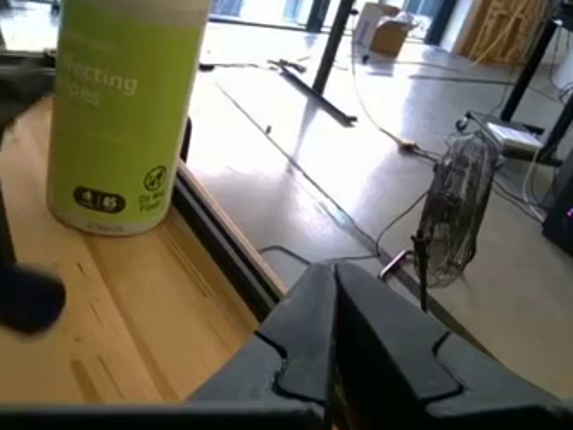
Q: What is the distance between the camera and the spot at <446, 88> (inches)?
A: ~174 inches
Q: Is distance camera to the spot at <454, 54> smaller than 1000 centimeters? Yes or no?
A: Yes
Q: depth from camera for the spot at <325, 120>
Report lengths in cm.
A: ~317 centimeters
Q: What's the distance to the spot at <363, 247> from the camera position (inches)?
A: ~85 inches
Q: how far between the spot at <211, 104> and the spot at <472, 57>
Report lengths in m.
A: ~3.42 meters
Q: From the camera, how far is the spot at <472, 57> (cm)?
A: ~534 centimeters
